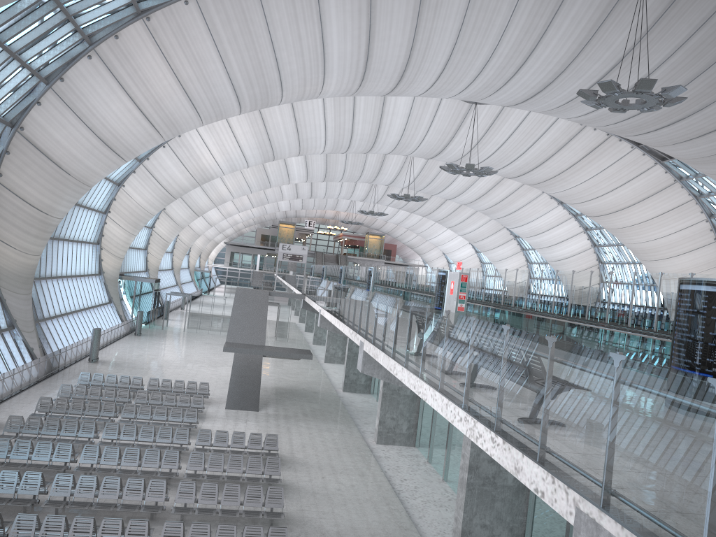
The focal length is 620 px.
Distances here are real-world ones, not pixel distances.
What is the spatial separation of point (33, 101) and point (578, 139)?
36329mm

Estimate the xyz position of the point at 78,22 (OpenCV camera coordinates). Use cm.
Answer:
(-980, -862, 2176)

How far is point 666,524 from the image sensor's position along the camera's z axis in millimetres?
3553

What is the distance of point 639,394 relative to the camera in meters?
3.93

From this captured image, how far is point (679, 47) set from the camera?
91.1ft

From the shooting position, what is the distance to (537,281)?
19.7m

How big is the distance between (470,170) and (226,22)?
844 inches

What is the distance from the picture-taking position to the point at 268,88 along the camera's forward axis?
2946 cm

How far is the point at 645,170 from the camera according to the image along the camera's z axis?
47.1 metres

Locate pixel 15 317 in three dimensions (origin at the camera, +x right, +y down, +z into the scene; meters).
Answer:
(-15.72, 2.26, 28.43)

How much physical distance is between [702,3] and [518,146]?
21979 millimetres

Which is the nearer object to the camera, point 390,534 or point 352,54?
point 390,534

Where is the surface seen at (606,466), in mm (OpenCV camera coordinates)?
(1680, 1335, 4190)

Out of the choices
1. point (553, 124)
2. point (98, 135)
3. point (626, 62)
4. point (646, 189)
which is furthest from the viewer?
point (646, 189)

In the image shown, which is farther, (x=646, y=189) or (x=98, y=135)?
(x=646, y=189)

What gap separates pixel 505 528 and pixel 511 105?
2722 centimetres

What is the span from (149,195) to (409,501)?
34077 mm

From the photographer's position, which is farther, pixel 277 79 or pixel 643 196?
pixel 643 196

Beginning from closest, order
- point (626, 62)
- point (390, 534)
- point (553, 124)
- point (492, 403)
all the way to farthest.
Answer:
point (492, 403), point (390, 534), point (626, 62), point (553, 124)

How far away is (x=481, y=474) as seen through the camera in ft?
46.8

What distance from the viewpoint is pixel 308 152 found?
1971 inches

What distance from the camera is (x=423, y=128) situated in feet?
152

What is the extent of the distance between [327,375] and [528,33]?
2257 centimetres
